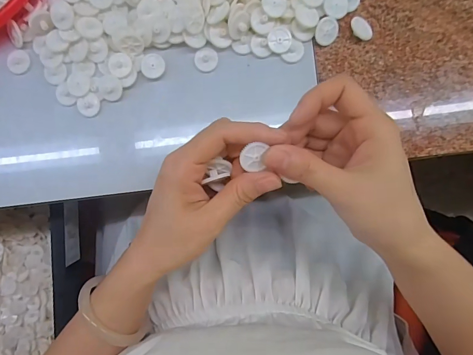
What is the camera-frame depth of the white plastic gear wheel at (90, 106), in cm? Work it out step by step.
Edges: (90, 92), (90, 117)
Real span across the line of sight ≈ 2.3 cm
Apparent span = 117 - 92 = 25 px
Focal length ≈ 340 px
Depth = focal length · real span / apparent span = 340 · 2.3 / 25 = 31.3 cm
